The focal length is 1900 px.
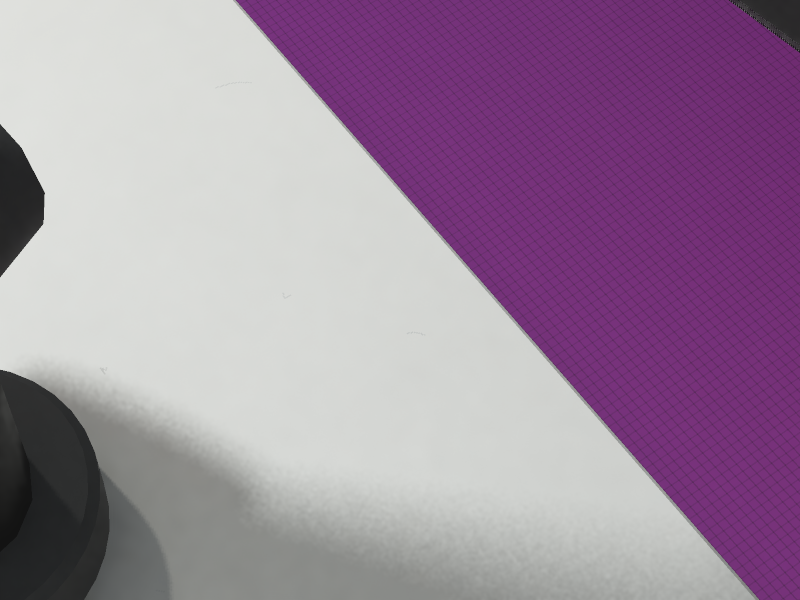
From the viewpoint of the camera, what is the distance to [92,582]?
2.371 ft

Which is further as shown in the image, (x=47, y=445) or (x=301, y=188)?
(x=301, y=188)

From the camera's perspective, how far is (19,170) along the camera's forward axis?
0.569m

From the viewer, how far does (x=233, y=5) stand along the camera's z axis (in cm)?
88.6

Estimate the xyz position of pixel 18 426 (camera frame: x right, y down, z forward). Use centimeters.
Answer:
(-14.6, 4.8, 72.6)

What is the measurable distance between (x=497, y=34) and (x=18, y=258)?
1.360m

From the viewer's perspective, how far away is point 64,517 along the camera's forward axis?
2.313 ft

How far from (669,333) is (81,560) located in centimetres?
126.2

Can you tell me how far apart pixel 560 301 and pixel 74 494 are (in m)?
1.248

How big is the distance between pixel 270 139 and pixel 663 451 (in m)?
1.057

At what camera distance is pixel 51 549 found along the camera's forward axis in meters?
0.698

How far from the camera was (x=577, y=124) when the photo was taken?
2.045 m

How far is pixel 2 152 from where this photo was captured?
0.562m

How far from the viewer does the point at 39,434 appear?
0.724 meters

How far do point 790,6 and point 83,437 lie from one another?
52.7cm

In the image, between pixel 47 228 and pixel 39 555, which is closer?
pixel 39 555

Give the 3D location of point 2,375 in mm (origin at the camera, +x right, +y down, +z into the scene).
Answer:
(-154, 29, 738)

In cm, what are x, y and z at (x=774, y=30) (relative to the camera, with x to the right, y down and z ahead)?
(4.9, -3.5, 24.9)

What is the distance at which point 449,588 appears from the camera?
0.727 m

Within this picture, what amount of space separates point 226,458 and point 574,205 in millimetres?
1265

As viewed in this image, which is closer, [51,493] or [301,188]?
[51,493]
